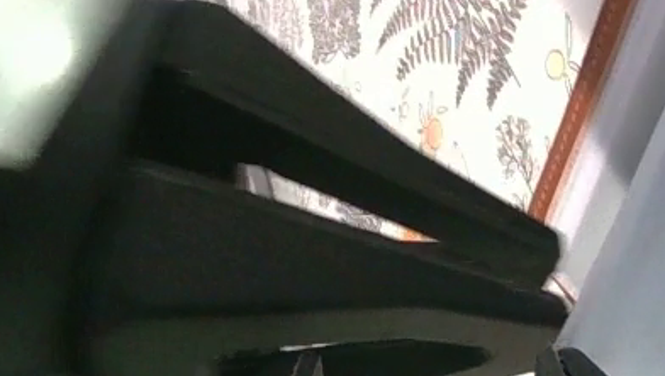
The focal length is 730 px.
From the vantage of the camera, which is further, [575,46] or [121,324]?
[575,46]

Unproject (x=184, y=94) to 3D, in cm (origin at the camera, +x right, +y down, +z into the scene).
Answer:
(-2.2, -1.4, 11.2)

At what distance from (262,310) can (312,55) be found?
0.916 feet

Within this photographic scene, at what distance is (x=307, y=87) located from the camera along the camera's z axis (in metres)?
0.119

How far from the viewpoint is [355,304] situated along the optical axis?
10.1 cm

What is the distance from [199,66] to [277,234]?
30 mm

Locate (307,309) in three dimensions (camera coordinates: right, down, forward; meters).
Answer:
(-0.003, 0.016, 0.097)

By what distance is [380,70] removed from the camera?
28.9 cm

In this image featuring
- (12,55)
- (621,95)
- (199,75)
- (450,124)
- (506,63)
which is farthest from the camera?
(450,124)

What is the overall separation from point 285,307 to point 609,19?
117mm

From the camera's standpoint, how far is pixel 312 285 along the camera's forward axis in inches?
3.87

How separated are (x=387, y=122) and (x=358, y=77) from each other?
0.115 feet

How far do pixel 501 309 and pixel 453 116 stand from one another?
13.1 cm

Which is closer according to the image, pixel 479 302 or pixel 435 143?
pixel 479 302

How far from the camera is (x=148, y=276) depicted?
0.089m

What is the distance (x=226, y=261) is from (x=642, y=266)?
104 mm

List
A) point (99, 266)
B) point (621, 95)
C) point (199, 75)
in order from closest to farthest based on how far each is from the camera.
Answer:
point (99, 266) < point (199, 75) < point (621, 95)

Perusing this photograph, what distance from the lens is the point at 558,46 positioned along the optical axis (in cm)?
18.6

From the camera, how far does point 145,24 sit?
0.114 meters

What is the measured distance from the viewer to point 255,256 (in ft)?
0.318

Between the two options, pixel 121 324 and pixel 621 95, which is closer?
pixel 121 324

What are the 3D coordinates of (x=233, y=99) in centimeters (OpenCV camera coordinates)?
(-1.5, -1.4, 11.2)

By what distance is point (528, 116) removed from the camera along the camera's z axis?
0.652ft
